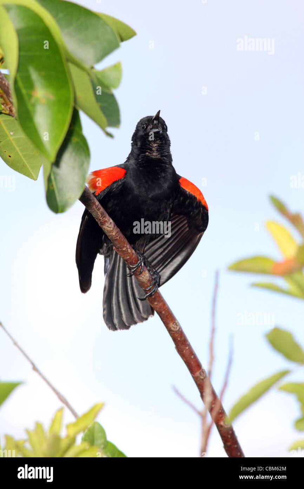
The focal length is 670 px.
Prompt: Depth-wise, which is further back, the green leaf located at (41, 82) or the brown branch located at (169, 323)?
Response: brown branch

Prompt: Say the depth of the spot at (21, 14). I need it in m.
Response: 0.458

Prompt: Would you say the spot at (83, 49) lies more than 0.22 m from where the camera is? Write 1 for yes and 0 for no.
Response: 1

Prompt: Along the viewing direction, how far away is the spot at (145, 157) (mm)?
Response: 939

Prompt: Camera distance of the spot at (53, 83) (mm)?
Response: 461

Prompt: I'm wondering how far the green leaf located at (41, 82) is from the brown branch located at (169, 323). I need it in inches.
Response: 12.6

